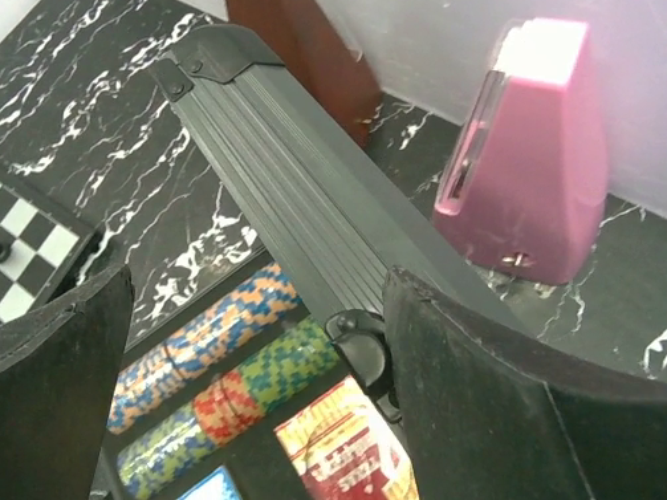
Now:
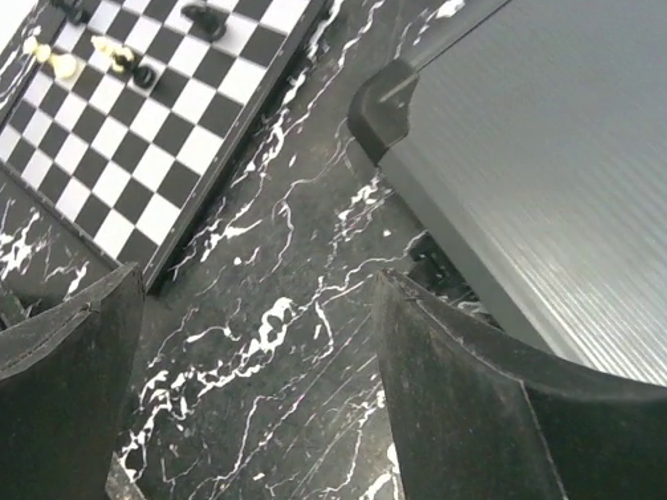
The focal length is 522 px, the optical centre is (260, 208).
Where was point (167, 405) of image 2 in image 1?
out of view
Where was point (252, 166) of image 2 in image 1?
hidden
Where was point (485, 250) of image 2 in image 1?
out of view
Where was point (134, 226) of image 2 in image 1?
out of view
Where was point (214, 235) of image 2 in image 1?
out of view
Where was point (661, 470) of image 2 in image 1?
on the gripper
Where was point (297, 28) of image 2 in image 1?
[64, 263]
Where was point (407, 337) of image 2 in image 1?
on the gripper
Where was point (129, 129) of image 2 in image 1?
out of view
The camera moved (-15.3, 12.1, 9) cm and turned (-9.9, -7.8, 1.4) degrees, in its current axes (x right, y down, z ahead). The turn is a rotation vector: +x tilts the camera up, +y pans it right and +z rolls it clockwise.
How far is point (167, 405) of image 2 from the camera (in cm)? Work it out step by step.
Match in image 1: out of view, so can't triangulate
Depth by eye ≈ 43.1 cm
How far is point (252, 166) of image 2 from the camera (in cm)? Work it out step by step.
Match in image 1: hidden, so can't triangulate
Depth by eye ≈ 45.4 cm
